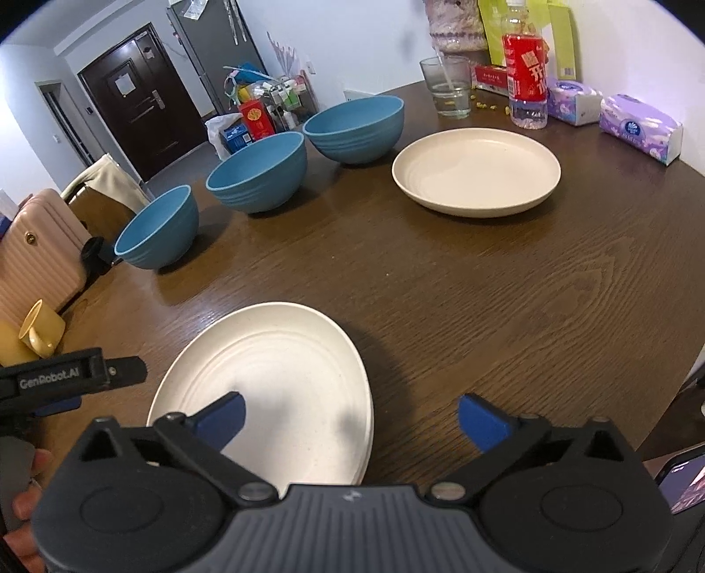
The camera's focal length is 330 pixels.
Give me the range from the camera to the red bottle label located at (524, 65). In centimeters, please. 31.4 cm
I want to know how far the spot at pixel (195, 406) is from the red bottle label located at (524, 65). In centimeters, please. 58.2 cm
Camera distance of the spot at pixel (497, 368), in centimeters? 21.4 cm
